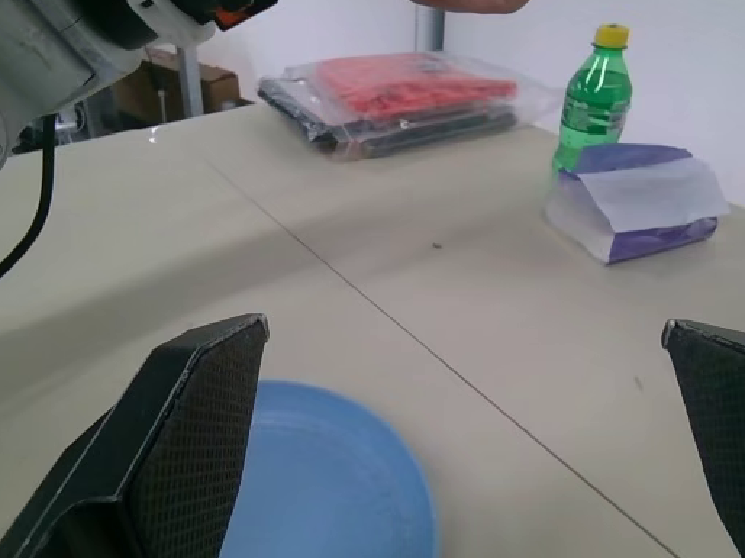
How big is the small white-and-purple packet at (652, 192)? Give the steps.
Real size ≈ 15.4 cm
Edge pixels: (548, 218), (714, 177)
Size in the image = √((714 − 548)² + (218 − 177)²) = 171 px
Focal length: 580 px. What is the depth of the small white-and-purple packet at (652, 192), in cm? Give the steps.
Distance = focal length × real size / size in the image = 580 × 15.4 / 171 = 52.2 cm
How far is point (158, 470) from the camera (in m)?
0.062
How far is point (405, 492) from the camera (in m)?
0.305
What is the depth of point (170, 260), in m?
0.506
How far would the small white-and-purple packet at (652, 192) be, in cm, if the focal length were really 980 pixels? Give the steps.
Distance = focal length × real size / size in the image = 980 × 15.4 / 171 = 88.3 cm
